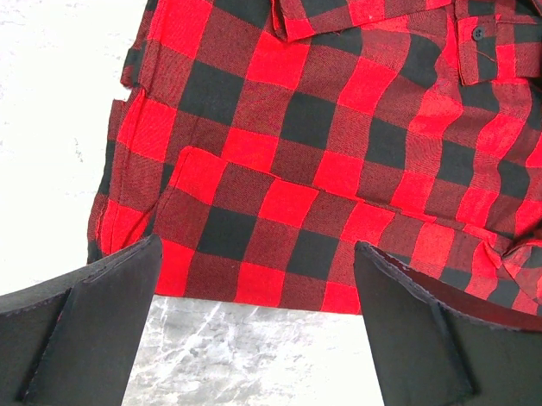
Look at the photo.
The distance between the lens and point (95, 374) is 0.094m.
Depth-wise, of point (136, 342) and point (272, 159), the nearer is point (136, 342).
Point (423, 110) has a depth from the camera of 0.304m.
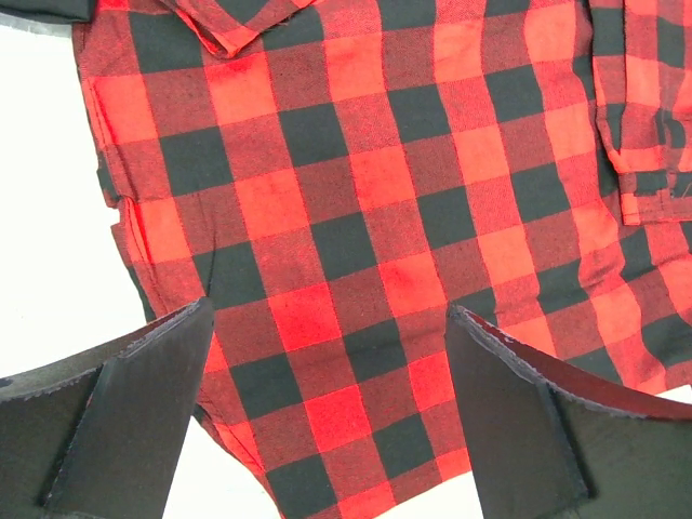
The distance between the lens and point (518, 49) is 0.328m.
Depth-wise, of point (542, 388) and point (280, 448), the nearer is point (542, 388).
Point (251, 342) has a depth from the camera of 0.284m.
